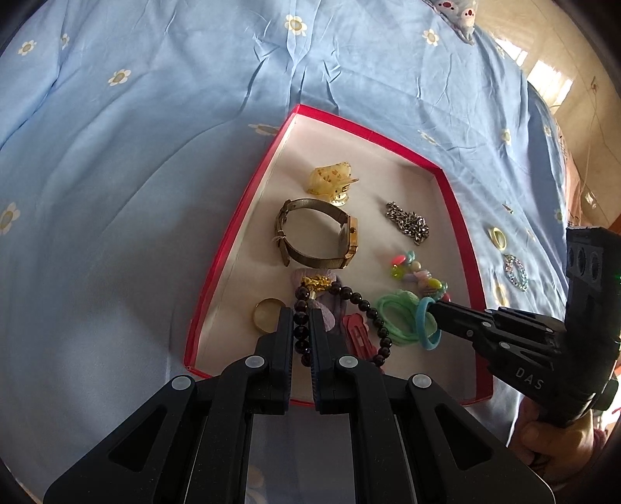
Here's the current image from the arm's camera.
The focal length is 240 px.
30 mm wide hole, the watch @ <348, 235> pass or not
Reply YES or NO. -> NO
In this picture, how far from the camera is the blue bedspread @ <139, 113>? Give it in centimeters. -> That's 22 cm.
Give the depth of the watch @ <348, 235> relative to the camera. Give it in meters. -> 0.16 m.
